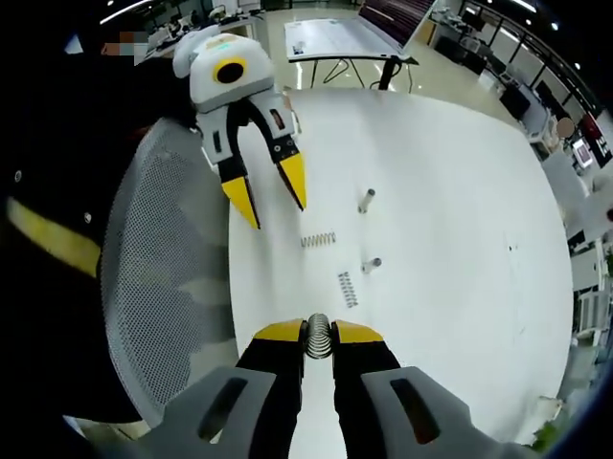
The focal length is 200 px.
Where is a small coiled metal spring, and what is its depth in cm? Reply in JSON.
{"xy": [346, 282], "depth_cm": 29.0}
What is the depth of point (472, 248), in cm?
30.7
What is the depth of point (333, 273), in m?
0.29
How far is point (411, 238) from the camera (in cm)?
31.2
